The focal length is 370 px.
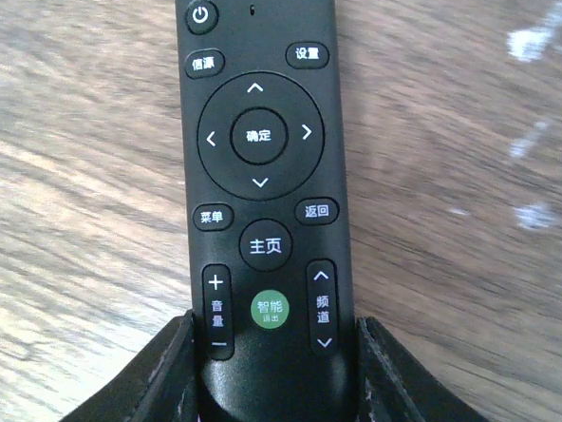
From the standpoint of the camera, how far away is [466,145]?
0.093 m

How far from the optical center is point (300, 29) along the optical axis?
8.4 centimetres

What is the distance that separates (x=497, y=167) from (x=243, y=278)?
0.226ft

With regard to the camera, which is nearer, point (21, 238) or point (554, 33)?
point (554, 33)

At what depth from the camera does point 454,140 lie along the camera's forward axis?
0.094 m

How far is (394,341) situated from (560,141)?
65mm

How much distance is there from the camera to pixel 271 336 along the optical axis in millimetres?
83

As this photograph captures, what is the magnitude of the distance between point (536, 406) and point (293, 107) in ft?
0.310

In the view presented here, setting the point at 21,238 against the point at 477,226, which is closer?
the point at 477,226

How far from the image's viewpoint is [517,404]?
0.301 ft

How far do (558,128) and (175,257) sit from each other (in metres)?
0.106

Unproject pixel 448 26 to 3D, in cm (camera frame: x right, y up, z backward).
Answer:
(4.3, 4.8, -9.4)

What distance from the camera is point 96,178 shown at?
10.9 centimetres

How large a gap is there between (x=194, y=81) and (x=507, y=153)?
0.259 ft

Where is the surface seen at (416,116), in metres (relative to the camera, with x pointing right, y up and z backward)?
(0.035, 0.025, -0.095)

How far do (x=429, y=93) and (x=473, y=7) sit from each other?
0.024m

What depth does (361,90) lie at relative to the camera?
97 millimetres

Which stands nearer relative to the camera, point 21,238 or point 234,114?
point 234,114

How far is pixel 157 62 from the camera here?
0.106m

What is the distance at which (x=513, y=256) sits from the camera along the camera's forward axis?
0.092 metres

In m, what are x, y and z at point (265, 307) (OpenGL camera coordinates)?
(-0.003, -0.022, -0.083)
